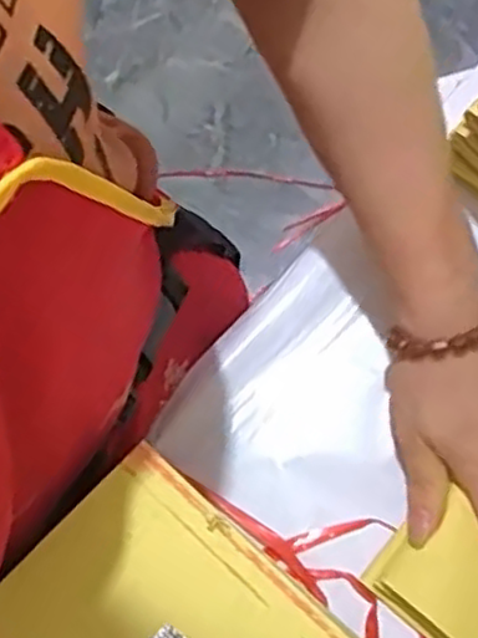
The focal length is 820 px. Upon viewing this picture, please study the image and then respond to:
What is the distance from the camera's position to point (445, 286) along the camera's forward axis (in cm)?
37.2

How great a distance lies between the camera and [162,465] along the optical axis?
33.0 centimetres

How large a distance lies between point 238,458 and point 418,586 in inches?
4.65

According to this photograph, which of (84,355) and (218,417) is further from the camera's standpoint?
(218,417)

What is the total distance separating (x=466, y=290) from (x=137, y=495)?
0.175 metres

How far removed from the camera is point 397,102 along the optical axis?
0.354m

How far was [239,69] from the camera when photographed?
1453 mm

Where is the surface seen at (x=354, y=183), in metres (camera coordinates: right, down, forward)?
(0.052, -0.060, 0.368)

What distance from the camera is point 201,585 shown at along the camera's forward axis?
12.32 inches

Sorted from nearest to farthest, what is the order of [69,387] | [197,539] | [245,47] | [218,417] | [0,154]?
[0,154], [69,387], [197,539], [218,417], [245,47]

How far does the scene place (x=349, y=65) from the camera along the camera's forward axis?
345 mm

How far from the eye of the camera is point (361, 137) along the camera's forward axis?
14.03 inches

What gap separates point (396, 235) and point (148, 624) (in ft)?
0.645

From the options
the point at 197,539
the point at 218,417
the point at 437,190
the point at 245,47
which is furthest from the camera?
the point at 245,47

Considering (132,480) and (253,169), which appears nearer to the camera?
(132,480)

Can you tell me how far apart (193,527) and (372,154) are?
175 mm

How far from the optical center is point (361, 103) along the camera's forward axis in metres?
0.352

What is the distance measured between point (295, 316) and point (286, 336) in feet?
0.040

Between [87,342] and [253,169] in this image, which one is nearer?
[87,342]

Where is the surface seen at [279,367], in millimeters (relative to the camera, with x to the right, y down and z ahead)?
(23, 28, 457)

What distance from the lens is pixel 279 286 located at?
461mm

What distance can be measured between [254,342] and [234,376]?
0.86 inches

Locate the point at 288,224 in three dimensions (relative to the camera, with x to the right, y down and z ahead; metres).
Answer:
(0.089, -0.165, 1.454)
